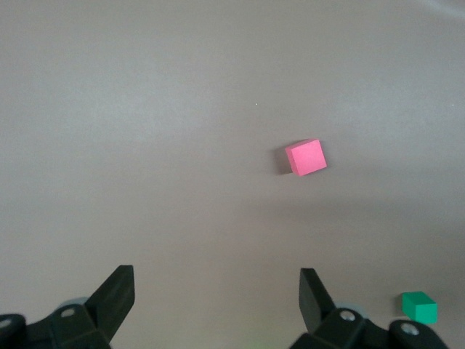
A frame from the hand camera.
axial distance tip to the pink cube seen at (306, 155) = 41.1 cm.
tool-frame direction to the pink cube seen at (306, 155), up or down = Up.
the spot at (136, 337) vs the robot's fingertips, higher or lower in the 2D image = Lower.
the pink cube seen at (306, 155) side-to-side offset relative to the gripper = 15.3 cm to the right.
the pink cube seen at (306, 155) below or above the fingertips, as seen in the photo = Above.
